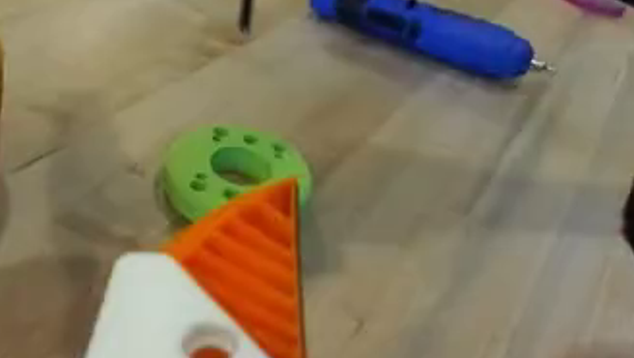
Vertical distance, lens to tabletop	273mm
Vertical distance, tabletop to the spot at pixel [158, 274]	198mm
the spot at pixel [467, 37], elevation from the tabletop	37mm
